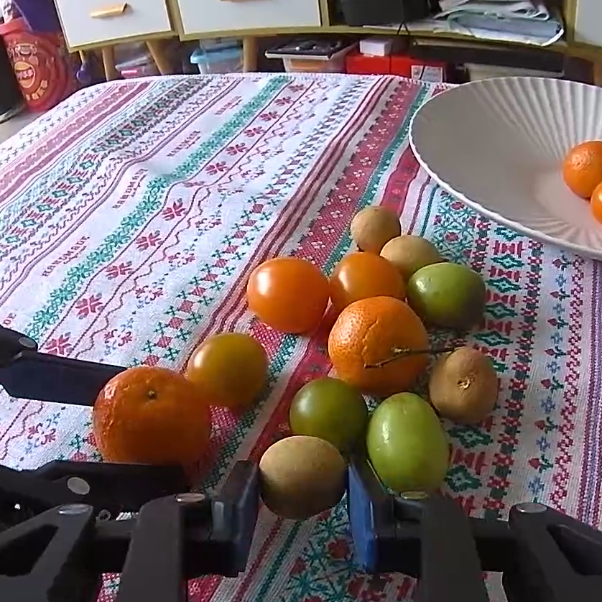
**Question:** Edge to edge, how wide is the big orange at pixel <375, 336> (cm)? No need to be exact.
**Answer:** 4

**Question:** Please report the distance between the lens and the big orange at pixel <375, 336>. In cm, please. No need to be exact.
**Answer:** 19

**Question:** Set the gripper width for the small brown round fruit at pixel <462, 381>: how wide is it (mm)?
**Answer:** 25

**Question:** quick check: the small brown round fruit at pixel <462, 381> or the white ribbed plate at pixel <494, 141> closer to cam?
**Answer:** small brown round fruit

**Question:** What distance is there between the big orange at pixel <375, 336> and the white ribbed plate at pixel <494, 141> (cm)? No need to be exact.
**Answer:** 19

